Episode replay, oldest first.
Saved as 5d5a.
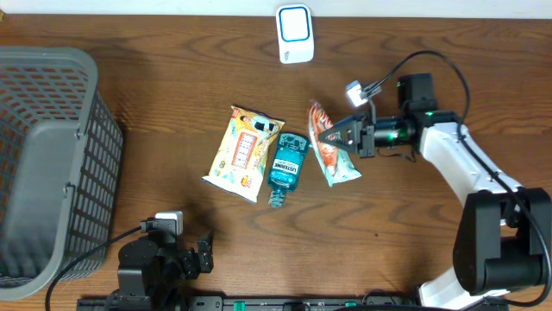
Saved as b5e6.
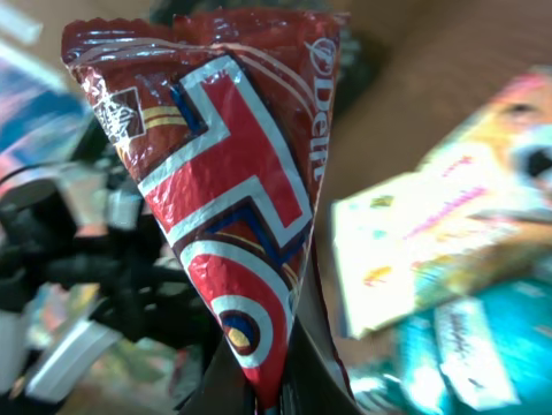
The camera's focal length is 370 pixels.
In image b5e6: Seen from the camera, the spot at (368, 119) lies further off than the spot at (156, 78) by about 15.8 in.
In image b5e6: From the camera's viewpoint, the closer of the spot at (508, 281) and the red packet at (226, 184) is the red packet at (226, 184).
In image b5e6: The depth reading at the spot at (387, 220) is 12.5 in.
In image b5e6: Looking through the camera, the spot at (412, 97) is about 16.7 in away.
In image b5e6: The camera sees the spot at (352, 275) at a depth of 12.8 in.
